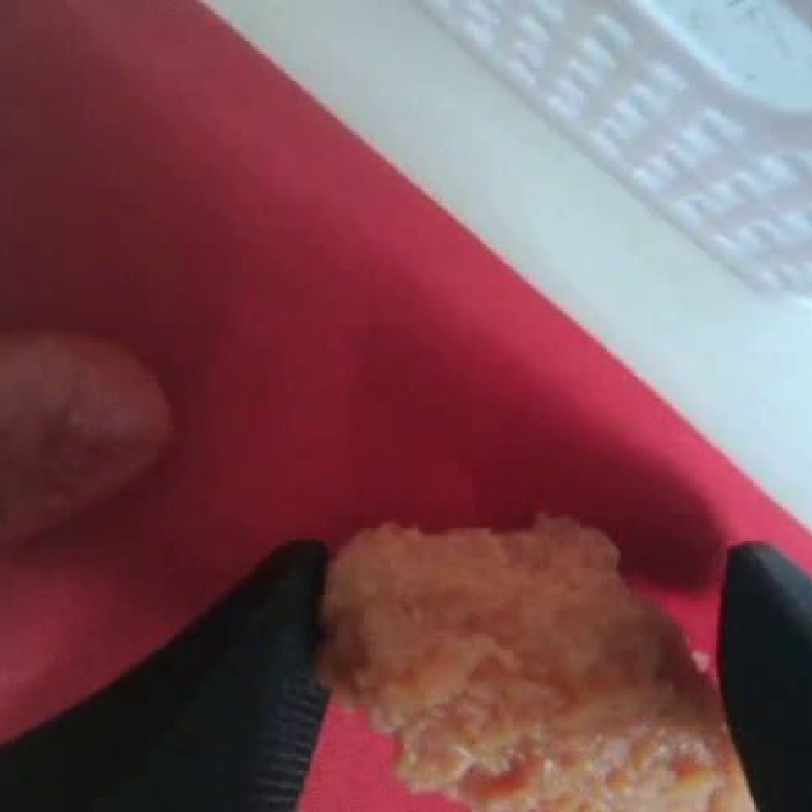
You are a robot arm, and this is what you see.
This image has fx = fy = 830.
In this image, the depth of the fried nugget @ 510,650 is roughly eleven centimetres.
